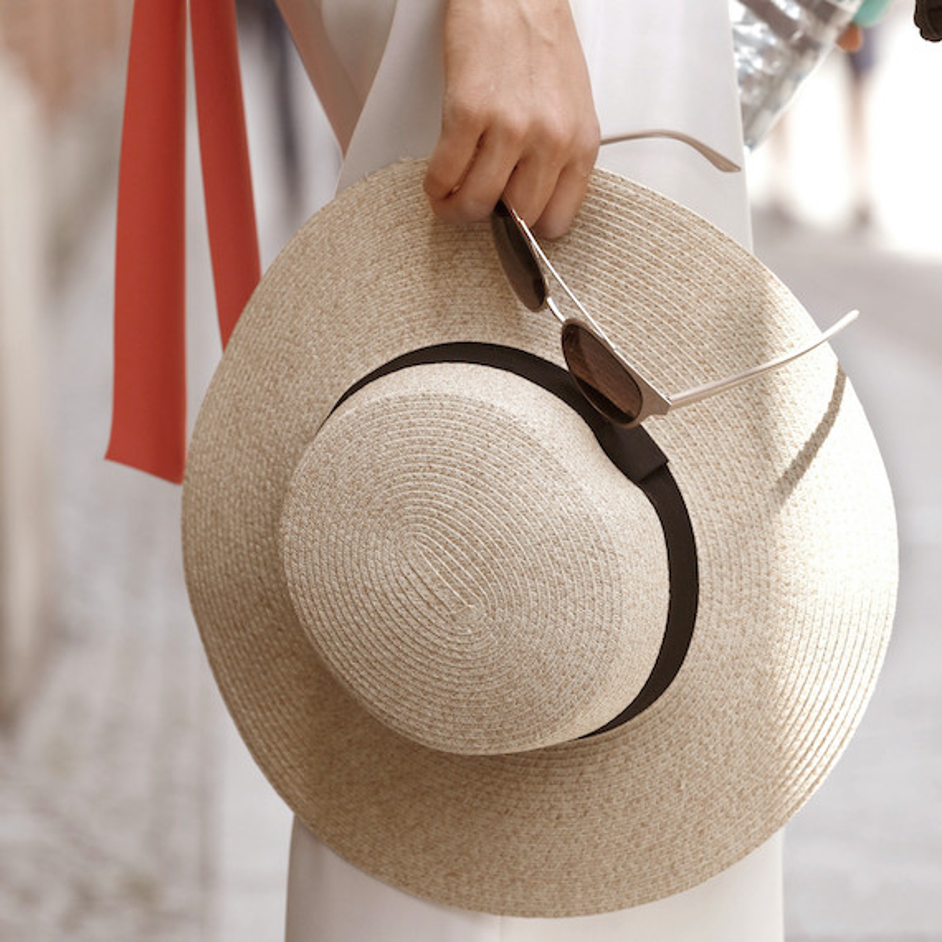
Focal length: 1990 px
Tell me the distance from the viewpoint to the brown hat band. (in inches)
Answer: 37.1 inches
Tell me how far into the scene the hat crown sits, measured from the camera. (in inches)
Answer: 36.4 inches
Depth reading at the sunglasses temple arm at pixel (x=761, y=369)? (in inches)
Answer: 36.7 inches
Please tell me the depth of the sunglass lens at pixel (x=518, y=258) as seen from the camera. (in inches)
Answer: 37.3 inches
